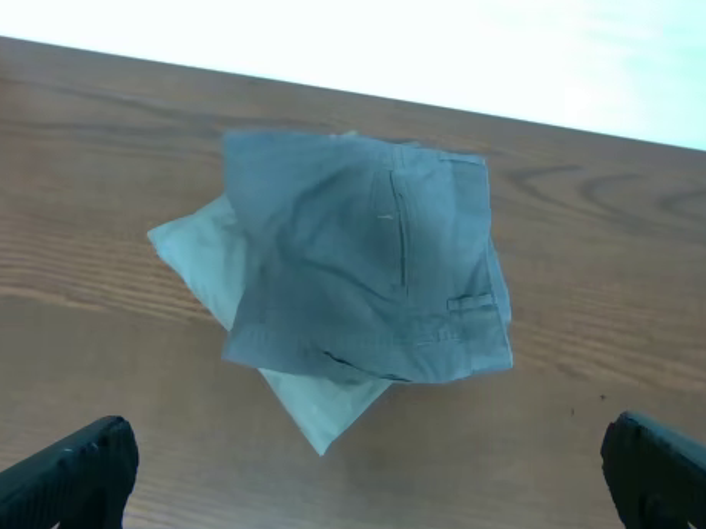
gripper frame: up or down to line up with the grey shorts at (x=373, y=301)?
down
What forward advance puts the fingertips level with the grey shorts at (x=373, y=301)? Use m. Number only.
0.303
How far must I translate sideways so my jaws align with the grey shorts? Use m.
right by 0.001
